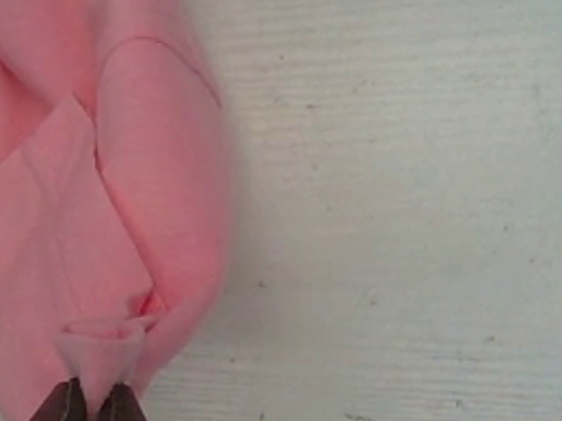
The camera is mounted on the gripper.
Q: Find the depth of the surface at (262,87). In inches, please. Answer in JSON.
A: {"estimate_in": 11}
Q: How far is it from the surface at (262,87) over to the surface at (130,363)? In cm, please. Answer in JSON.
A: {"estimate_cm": 14}
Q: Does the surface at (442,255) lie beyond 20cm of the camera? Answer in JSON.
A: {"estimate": true}
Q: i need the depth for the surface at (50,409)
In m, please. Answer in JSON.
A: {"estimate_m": 0.12}
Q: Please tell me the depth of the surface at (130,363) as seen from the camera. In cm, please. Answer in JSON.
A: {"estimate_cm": 15}
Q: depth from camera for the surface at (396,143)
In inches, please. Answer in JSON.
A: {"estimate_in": 11}
